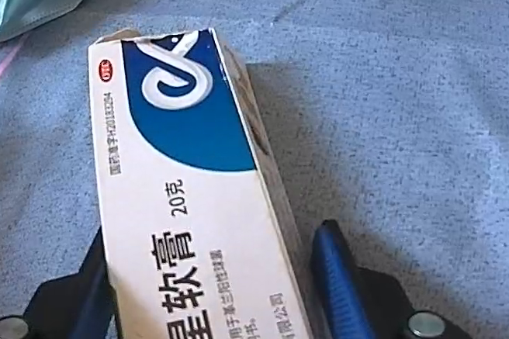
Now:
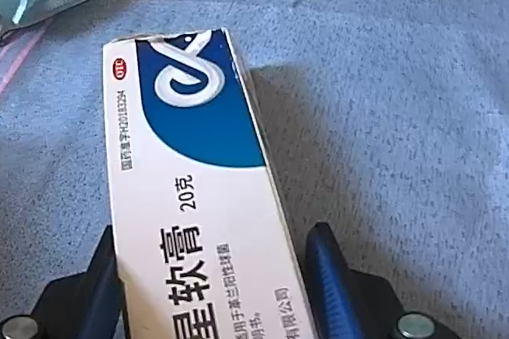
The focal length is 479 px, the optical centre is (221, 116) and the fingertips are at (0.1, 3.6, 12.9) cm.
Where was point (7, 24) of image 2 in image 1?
out of view
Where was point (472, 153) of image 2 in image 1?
[460, 177]
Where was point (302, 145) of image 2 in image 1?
[285, 167]
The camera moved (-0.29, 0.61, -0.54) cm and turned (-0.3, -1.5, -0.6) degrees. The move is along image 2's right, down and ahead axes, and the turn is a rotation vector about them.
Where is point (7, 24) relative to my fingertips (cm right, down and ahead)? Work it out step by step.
In image 1: out of view, so can't triangulate
Estimated depth ≈ 20.6 cm
Right of the camera ≈ -10.1 cm
Down from the camera ≈ -4.3 cm
Offset = (right, down, depth) − fingertips = (-10.1, -4.3, 20.6) − (0.1, 3.6, 12.9) = (-10.2, -7.9, 7.7) cm
Between the fingers? no
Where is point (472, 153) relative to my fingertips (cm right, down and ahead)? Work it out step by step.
In image 1: (460, 177)
Lens distortion: large, but it has little effect on this depth
Without the rotation = (460, 177) rotated by (0.3, 1.5, 0.6) degrees = (475, 178)
Parallax in y = 178 − 153 = 25 px
Pixels from centre = 178 − 116 = 62 px
Depth = (focal length × move down − pixels from centre × move ahead) / parallax = (479 × 0.61 − 62 × (-0.54)) / 25 = (292.19 − (-33.48)) / 25 = 325.67 / 25 = 13.0 cm
Right of the camera ≈ 7.5 cm
Down from the camera ≈ 1.1 cm
Offset = (right, down, depth) − fingertips = (7.5, 1.1, 13.0) − (0.1, 3.6, 12.9) = (7.4, -2.5, 0.1) cm
Between the fingers? no
